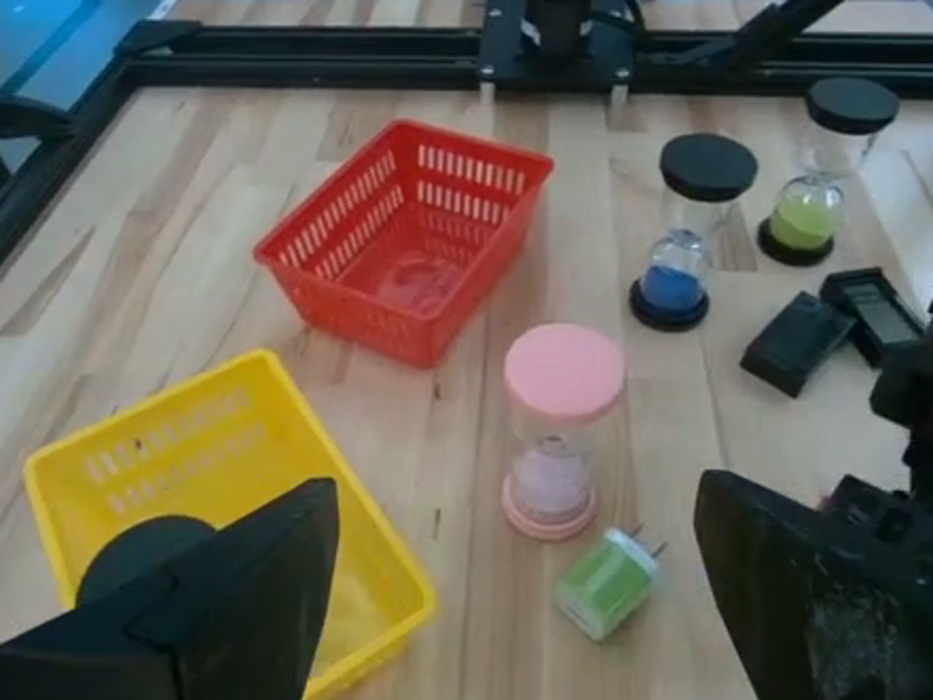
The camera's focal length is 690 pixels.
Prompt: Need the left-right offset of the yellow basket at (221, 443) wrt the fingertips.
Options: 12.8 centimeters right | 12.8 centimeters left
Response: 12.8 centimeters left

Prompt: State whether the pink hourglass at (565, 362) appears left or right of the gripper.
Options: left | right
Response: right

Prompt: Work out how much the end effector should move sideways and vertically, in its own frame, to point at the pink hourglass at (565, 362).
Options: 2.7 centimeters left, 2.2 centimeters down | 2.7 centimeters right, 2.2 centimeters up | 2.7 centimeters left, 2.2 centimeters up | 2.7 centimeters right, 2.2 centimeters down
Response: 2.7 centimeters right, 2.2 centimeters down

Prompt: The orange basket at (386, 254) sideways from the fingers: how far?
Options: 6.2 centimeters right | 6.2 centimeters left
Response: 6.2 centimeters left

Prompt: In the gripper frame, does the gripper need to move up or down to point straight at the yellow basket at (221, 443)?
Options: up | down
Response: down

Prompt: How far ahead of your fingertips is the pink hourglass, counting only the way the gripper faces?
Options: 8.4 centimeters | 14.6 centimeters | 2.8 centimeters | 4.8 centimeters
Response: 14.6 centimeters

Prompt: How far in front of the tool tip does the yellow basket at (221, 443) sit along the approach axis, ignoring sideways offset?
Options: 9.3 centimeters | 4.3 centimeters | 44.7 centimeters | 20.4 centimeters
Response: 20.4 centimeters

